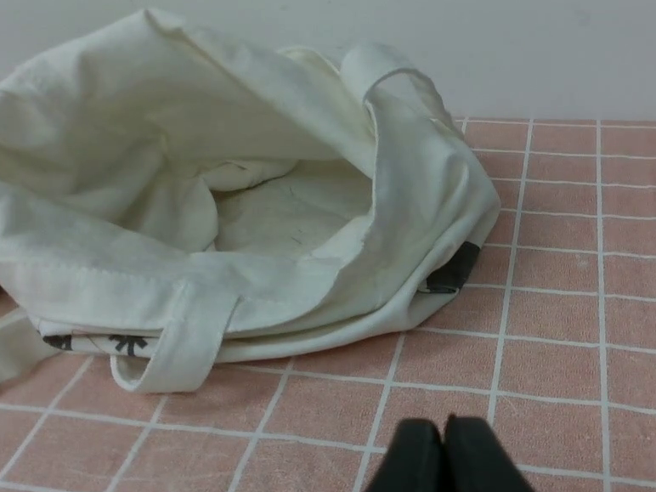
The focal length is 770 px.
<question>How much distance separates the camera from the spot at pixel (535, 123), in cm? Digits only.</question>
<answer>55.7</answer>
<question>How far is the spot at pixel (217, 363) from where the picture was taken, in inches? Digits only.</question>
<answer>14.4</answer>
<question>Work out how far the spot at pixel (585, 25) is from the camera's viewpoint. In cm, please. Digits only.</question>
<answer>50.6</answer>
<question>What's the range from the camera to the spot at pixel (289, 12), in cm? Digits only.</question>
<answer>55.3</answer>
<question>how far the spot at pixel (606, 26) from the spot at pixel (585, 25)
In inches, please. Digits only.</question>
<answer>0.6</answer>
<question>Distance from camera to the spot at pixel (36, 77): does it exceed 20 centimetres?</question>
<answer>yes</answer>
